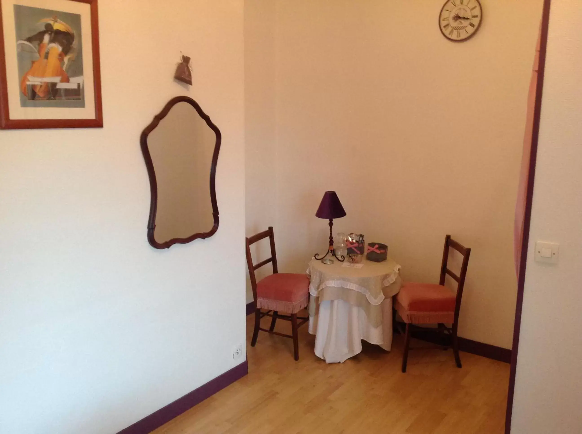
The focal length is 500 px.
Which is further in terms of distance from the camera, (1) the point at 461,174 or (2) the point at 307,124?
(2) the point at 307,124

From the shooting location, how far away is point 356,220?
12.8 feet

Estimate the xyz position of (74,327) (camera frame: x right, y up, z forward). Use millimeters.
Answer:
(-938, -481, 2158)

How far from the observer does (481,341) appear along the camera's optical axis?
3.43 m

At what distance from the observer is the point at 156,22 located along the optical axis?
235 centimetres

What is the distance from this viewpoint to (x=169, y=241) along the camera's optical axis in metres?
2.50

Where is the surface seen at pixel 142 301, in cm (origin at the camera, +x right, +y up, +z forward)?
(-73, -41, 245)

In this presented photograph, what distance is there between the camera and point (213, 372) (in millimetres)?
2934

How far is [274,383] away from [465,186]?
181cm

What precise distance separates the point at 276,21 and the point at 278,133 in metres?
0.90

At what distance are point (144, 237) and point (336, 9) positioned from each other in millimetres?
2400

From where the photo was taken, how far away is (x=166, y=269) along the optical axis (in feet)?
8.35

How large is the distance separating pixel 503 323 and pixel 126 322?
2410mm

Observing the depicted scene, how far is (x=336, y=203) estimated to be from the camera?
3.54 meters

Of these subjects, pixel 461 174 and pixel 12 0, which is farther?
pixel 461 174

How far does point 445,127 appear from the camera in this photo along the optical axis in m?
3.39

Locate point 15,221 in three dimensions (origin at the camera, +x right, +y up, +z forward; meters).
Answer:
(-1.06, -0.02, 1.92)

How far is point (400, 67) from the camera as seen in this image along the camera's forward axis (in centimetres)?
353

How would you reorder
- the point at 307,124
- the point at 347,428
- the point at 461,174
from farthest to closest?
the point at 307,124
the point at 461,174
the point at 347,428

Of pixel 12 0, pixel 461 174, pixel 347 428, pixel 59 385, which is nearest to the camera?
pixel 12 0

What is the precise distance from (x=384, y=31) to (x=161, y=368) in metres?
2.69

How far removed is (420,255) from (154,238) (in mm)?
2032

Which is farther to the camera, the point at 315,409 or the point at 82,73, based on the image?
the point at 315,409
